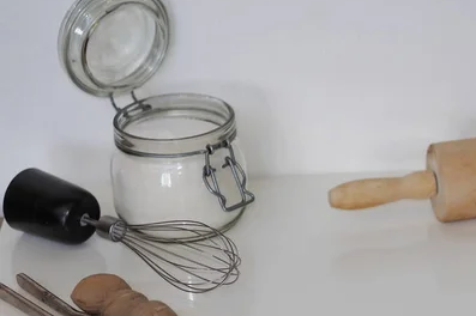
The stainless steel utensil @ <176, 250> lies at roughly one hundred twenty-two centimetres from the camera.
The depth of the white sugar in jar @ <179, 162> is one hundred nineteen centimetres.
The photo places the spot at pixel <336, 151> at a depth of one hundred thirty-five centimetres.
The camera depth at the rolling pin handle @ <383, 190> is one hundred twenty-four centimetres.
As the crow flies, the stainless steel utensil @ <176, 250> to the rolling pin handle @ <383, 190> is eighteen centimetres.
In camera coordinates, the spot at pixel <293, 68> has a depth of one hundred thirty centimetres.
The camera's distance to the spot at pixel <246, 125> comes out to one hundred thirty-three centimetres.
